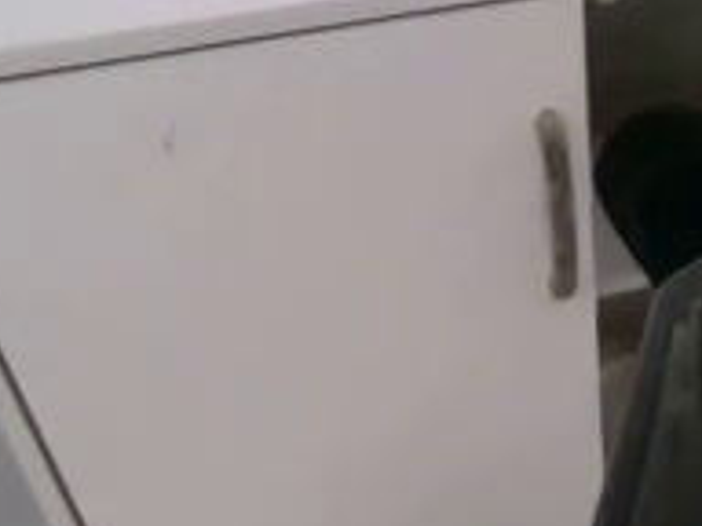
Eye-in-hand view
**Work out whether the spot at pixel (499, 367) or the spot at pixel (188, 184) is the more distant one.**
spot at pixel (499, 367)

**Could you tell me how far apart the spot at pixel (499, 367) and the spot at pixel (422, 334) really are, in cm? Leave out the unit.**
4.2

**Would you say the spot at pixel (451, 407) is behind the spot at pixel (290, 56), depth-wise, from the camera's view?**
Yes.

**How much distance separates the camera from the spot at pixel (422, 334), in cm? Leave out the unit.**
52.1

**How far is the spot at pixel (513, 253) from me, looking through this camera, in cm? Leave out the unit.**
50.3

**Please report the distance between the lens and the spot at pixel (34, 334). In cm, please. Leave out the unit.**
49.2

